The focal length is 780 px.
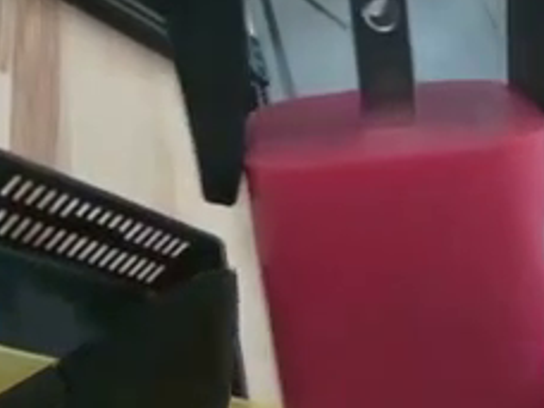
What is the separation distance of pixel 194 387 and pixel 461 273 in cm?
3.2

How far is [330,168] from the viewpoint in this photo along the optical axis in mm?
77

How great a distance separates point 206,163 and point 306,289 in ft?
0.057

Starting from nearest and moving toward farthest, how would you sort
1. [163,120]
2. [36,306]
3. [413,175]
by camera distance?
[413,175] → [36,306] → [163,120]

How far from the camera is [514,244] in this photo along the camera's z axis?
7.8cm

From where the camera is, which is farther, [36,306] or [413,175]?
[36,306]

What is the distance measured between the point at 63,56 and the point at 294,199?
505mm

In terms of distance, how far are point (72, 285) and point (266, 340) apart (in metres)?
0.156

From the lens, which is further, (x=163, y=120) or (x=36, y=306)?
(x=163, y=120)

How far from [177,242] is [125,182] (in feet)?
0.280

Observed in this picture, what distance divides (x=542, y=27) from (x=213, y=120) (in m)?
0.041

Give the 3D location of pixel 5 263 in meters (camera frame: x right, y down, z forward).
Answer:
(-0.138, 0.031, 0.423)

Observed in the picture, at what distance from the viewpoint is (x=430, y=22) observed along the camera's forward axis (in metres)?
4.057

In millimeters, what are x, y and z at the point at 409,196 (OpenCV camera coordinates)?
(14, -1, 77)

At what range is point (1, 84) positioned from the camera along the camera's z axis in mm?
494

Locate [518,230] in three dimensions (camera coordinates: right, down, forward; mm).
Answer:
(26, 3, 78)

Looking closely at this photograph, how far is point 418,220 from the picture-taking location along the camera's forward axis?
7.8 centimetres

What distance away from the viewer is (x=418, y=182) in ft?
0.250

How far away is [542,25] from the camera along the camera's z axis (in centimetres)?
8.9

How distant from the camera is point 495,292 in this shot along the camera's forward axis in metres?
0.080

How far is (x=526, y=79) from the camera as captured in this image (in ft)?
0.305

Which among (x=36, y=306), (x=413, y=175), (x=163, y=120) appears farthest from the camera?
(x=163, y=120)
